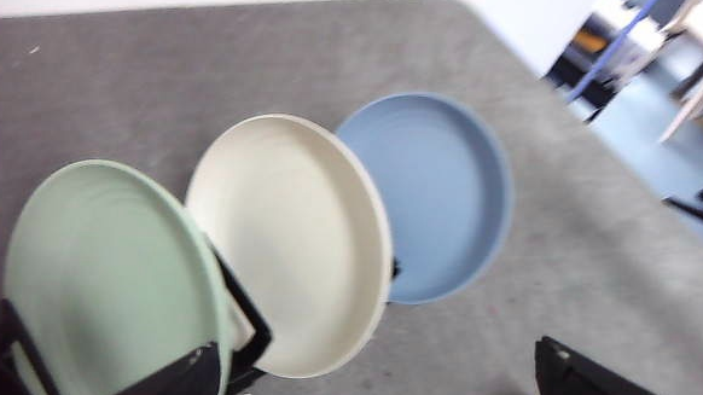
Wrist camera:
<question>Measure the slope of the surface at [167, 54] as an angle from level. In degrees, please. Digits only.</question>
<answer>0</answer>
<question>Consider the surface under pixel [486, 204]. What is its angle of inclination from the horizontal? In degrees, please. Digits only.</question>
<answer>73</answer>
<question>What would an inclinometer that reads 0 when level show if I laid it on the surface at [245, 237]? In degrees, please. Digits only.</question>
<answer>59</answer>
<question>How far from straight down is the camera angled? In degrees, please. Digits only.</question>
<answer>45</answer>
